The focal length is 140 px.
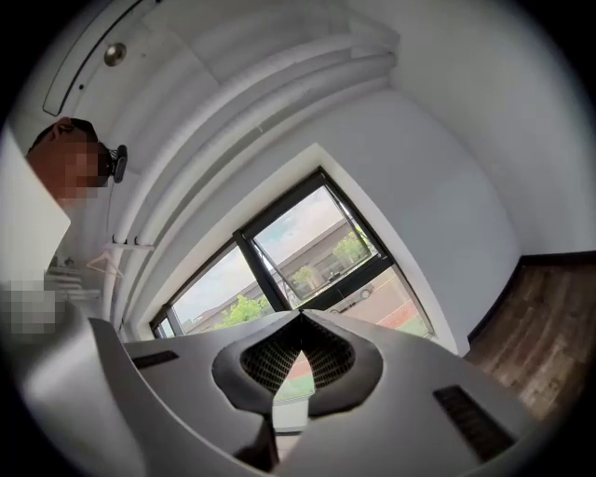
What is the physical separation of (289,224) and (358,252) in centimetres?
60.5

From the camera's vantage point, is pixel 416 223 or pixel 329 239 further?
pixel 329 239

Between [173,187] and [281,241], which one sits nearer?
[173,187]

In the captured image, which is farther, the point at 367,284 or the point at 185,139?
the point at 367,284

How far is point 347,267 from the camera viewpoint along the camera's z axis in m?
1.052

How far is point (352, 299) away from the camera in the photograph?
3.194ft

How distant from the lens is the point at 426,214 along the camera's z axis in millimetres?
566

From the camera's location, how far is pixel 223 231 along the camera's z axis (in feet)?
3.308

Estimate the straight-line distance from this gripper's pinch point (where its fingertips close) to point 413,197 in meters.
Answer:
0.822

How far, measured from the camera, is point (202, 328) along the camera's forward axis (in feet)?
4.176

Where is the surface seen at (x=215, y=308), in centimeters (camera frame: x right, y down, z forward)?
(-86.9, 69.6, 124.9)

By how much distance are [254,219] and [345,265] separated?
32.27 inches

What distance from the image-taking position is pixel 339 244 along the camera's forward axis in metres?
1.092

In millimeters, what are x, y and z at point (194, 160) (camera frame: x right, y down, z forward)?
(-595, -458, 619)

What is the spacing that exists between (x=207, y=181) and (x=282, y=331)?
1.033 metres

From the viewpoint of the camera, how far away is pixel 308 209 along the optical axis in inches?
44.86

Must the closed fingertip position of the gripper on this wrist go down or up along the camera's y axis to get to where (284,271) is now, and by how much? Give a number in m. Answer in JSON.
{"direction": "down", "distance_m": 0.197}

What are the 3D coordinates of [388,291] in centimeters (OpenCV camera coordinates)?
(67.7, 37.6, 93.1)

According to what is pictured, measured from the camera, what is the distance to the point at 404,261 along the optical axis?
0.690 m

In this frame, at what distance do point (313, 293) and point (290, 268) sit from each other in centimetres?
27.8

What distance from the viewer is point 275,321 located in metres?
0.087

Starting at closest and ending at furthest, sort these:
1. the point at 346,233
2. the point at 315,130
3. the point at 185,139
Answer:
the point at 185,139 → the point at 315,130 → the point at 346,233

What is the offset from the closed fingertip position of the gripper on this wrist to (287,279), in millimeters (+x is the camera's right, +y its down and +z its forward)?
(-94, 265, 1031)

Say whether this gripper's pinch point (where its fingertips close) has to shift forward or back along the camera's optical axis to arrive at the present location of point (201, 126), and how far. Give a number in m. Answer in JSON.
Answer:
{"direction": "forward", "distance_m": 0.382}

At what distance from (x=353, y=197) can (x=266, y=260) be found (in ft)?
2.665

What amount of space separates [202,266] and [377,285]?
1576 mm

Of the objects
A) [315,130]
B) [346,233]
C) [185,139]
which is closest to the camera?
[185,139]
